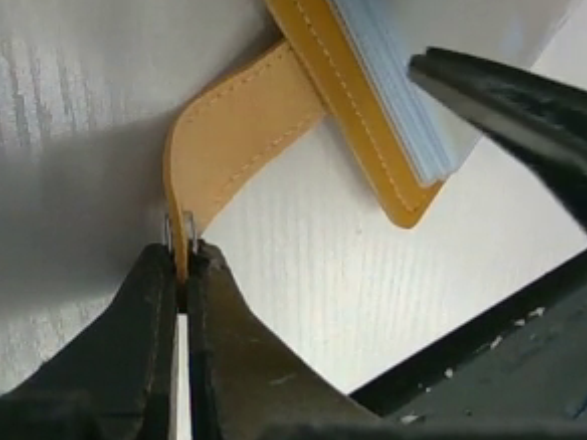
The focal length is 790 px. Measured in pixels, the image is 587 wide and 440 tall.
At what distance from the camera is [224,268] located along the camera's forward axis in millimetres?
129

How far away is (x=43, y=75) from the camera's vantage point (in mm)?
117

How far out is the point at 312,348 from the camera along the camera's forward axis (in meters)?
0.20

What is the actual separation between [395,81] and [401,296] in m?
0.07

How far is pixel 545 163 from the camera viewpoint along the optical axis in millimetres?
140

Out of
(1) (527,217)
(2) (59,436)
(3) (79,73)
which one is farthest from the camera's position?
(1) (527,217)

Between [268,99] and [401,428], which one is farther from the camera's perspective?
[268,99]

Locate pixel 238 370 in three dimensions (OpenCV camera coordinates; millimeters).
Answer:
(-6, 16, 88)

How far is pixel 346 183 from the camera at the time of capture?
18.0 cm

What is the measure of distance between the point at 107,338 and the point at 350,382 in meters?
0.13

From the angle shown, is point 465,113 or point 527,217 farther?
point 527,217

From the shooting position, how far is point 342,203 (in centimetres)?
18.2

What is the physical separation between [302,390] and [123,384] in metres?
0.02

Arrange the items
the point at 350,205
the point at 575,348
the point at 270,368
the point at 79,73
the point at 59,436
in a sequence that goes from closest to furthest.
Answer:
the point at 59,436, the point at 270,368, the point at 79,73, the point at 350,205, the point at 575,348

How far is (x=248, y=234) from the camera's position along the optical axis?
0.17 m

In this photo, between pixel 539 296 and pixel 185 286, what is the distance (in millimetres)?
178

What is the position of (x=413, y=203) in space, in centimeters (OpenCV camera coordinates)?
(2.6, -0.4, 18.4)

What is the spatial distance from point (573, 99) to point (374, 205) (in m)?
0.07

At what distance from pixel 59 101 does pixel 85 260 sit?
3.1cm

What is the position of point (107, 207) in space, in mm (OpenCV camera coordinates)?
(-33, -2, 136)

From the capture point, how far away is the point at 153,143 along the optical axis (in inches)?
5.43

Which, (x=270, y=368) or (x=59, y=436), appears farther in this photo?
(x=270, y=368)

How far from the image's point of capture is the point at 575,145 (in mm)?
121
